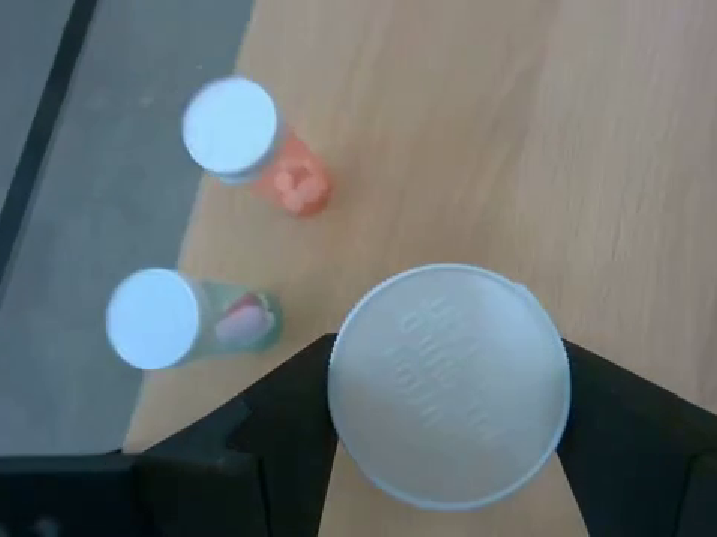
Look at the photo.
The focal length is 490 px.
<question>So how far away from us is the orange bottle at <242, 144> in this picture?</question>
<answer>12.2 centimetres</answer>
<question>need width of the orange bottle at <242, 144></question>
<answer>2.2 centimetres</answer>
